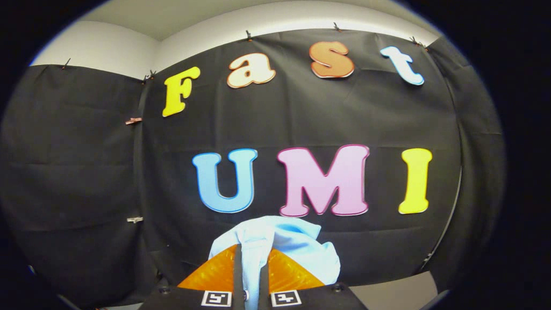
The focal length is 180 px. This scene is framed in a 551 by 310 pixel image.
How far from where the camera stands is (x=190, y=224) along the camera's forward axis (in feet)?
2.541

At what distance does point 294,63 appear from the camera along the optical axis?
0.740 m

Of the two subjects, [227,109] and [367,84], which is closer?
[367,84]

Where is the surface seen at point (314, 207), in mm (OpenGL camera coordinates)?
(159, -232, -652)

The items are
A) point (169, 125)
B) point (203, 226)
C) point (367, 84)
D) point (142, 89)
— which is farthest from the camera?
point (142, 89)

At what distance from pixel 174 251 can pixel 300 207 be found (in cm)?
83.4

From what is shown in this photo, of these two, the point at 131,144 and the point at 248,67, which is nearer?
the point at 248,67

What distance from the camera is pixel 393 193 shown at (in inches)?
22.78

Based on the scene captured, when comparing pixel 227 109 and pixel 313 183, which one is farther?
pixel 227 109

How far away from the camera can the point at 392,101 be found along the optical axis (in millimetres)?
615

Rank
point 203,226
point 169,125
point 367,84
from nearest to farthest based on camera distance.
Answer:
1. point 367,84
2. point 203,226
3. point 169,125

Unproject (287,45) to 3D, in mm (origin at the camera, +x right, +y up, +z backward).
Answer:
(89, 671, -761)

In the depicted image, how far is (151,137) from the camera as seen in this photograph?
90.6cm

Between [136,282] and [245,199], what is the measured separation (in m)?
1.073

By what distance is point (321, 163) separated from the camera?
666 millimetres

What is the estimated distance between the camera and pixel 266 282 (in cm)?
7.6

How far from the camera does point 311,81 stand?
28.01 inches

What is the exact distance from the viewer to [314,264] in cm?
11.3

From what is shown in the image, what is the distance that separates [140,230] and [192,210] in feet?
1.576

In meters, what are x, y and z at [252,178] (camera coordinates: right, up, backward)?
(-0.096, -0.110, -0.725)

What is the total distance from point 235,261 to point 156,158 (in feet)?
3.375

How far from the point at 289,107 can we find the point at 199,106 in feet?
1.542

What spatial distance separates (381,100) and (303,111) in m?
0.361
